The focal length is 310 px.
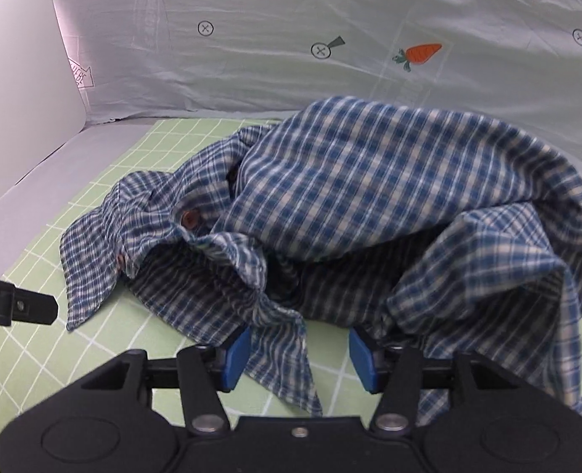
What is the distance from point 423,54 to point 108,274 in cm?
46.1

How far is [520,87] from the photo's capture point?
1.083ft

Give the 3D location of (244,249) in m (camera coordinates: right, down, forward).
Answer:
(-0.024, 0.007, 0.164)

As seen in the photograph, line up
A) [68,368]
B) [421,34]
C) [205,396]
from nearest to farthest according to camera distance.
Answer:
1. [205,396]
2. [68,368]
3. [421,34]

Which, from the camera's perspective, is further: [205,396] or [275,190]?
[275,190]

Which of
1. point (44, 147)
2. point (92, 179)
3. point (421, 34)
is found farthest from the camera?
point (44, 147)

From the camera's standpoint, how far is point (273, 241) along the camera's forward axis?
0.170 m

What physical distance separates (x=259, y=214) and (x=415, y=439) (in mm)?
137

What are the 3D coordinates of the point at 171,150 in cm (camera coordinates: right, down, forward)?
(-17.2, -12.4, 41.9)

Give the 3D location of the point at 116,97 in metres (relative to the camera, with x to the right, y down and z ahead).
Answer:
(-0.382, -0.308, 0.563)

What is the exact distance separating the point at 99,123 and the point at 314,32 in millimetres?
515

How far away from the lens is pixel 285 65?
1.380 ft

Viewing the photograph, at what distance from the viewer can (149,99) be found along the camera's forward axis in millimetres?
542

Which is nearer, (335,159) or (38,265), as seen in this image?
(335,159)

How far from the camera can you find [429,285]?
153 millimetres

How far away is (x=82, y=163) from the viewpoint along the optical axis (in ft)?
1.442

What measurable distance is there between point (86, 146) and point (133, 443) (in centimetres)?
62.1

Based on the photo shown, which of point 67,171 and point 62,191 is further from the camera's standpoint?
point 67,171

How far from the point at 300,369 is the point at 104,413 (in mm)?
134

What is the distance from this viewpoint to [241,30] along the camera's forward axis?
15.66 inches

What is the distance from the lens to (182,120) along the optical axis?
0.483 meters

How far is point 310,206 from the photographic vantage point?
164 millimetres
